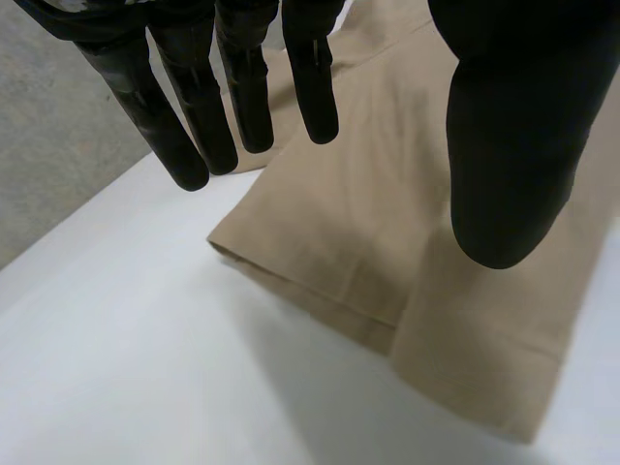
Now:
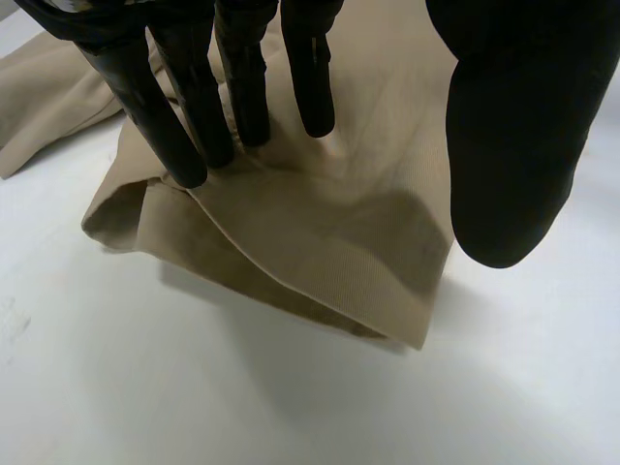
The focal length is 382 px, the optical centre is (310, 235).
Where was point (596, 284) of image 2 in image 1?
out of view
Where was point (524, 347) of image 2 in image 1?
out of view
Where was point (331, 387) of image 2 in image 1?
out of view
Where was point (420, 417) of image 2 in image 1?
out of view
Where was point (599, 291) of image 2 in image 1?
out of view
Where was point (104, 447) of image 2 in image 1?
out of view
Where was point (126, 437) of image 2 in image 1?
out of view
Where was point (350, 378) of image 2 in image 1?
out of view
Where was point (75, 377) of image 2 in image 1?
out of view
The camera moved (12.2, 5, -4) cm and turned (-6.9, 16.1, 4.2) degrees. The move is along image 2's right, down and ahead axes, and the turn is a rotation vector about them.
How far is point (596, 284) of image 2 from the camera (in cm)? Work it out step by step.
In image 1: out of view, so can't triangulate
Depth ≈ 18.2 cm
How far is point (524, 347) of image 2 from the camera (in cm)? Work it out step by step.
In image 1: out of view, so can't triangulate
Depth ≈ 17.2 cm
